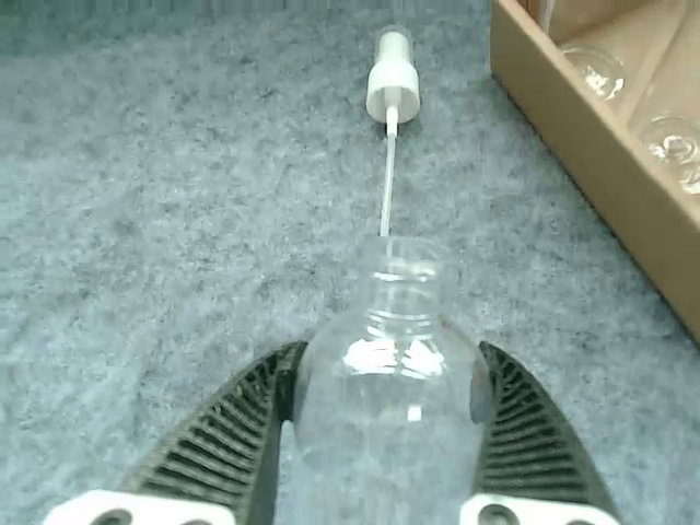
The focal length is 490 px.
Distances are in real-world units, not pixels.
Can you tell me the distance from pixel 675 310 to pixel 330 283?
124mm

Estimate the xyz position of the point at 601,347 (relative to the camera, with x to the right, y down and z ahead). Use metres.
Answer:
(0.083, 0.029, 0.173)

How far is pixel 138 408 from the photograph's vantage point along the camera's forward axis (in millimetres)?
189

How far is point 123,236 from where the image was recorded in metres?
0.225

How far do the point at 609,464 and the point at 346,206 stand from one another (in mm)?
135

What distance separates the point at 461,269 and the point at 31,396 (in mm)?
180

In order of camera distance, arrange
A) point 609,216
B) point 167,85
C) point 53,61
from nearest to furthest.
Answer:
point 609,216 < point 167,85 < point 53,61

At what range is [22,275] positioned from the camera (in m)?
0.225

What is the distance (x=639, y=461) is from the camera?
157 mm

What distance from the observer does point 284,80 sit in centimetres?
24.8

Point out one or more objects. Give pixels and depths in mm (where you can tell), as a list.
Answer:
- clear bottle [389, 317]
- box wall [569, 130]: 182 mm

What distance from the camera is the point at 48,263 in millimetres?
226

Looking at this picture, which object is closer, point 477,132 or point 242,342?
point 242,342

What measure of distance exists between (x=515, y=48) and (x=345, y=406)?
0.156 metres

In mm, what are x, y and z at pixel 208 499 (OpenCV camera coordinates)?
(-25, 38, 80)

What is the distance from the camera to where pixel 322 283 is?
0.652 ft

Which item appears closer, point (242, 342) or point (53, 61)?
point (242, 342)

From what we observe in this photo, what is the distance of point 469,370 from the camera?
0.111 meters
